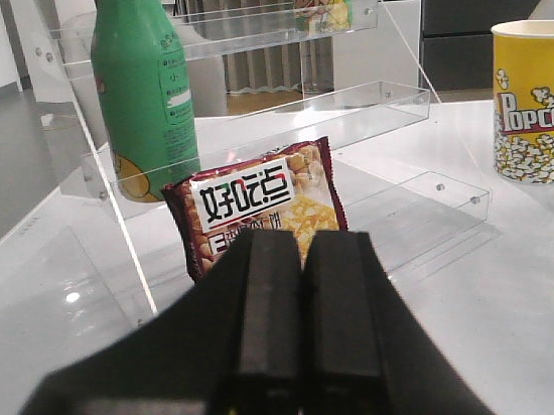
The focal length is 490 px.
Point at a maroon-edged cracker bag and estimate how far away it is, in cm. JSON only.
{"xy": [259, 203], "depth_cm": 37.0}
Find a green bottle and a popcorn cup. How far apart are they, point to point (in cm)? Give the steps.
Green bottle: pixel (144, 70), depth ≈ 34.7 cm
Popcorn cup: pixel (541, 100), depth ≈ 54.3 cm
Difference across the image ≈ 37.0 cm
Depth difference = 54.3 − 34.7 = 19.6 cm
Distance = √(difference across the image² + depth difference²) = √(37.0² + 19.6²) = 41.9 cm
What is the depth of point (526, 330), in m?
0.37
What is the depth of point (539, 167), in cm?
57.7
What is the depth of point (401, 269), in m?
0.45
